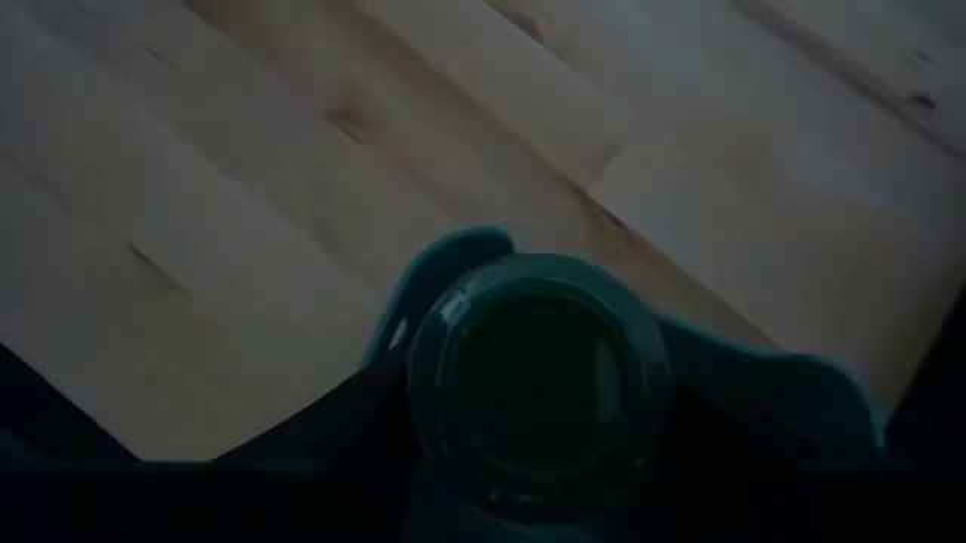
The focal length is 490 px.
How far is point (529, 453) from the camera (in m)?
0.077
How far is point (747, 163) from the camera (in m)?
0.231
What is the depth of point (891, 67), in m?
0.248
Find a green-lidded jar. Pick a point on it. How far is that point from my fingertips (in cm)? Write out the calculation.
Where the fingertips would meet: at (534, 359), depth ~ 10.9 cm
Green-lidded jar: at (541, 371), depth ~ 7.9 cm
Forward = object depth - fingertip depth = 7.9 - 10.9 = -3.0 cm
Right of the fingertips ~ -0.2 cm
Down from the fingertips ~ -0.3 cm
Total distance = sqrt(forward**2 + right**2 + down**2) = sqrt((-3.0)**2 + (-0.2)**2 + (-0.3)**2) = 3.0 cm
